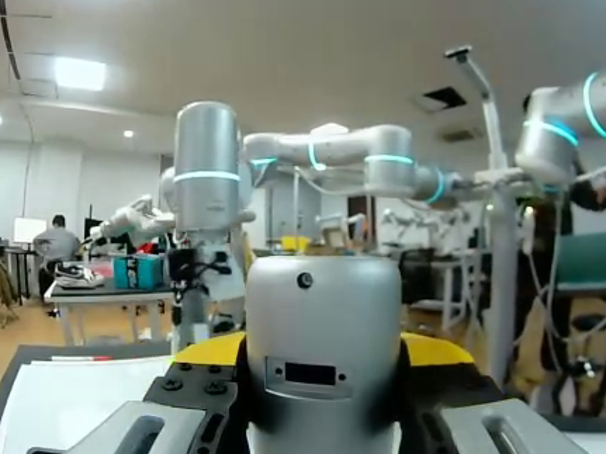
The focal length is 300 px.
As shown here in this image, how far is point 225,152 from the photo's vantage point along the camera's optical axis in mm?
400

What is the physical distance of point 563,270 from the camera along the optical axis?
0.989 meters

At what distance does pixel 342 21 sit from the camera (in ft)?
5.990

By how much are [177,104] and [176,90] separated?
1.189 feet

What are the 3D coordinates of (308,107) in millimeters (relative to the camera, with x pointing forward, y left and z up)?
(3450, -52, 1461)

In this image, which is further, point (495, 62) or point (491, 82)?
point (491, 82)

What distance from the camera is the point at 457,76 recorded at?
2376 millimetres

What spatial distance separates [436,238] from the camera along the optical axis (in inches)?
122.37

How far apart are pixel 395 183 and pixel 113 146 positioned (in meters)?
4.782

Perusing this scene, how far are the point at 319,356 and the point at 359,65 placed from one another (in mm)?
2870

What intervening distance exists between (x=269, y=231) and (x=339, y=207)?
1.580 meters

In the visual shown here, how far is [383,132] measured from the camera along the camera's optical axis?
2.279ft

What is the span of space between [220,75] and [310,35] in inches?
43.56

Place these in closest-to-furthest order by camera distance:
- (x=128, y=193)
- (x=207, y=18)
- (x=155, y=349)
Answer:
(x=155, y=349) < (x=207, y=18) < (x=128, y=193)

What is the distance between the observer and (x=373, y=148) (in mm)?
708

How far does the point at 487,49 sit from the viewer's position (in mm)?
1818

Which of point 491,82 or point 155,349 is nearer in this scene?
point 155,349

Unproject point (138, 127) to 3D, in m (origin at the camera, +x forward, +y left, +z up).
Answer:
(3.599, 2.365, 1.361)

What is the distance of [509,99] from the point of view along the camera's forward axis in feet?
8.402

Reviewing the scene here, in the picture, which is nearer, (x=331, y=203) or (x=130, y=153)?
(x=130, y=153)

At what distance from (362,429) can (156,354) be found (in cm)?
64.9

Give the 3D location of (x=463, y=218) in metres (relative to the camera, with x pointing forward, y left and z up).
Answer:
(3.346, -1.994, 0.085)

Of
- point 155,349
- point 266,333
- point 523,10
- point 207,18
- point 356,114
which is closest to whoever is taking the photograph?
point 266,333
